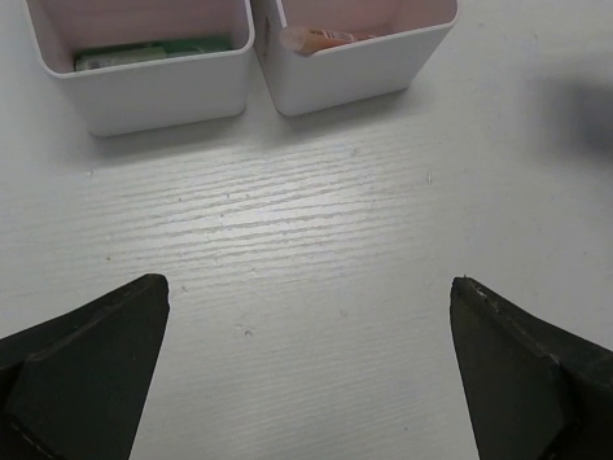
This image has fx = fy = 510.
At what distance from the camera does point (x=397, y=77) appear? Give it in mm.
296 mm.
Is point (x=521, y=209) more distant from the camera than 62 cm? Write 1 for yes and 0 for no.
0
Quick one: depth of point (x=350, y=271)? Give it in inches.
11.5 in.
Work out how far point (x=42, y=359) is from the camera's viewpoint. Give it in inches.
3.5 in.
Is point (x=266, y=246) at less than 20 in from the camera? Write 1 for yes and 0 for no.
1
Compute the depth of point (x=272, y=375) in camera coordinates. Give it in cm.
27.5 cm.
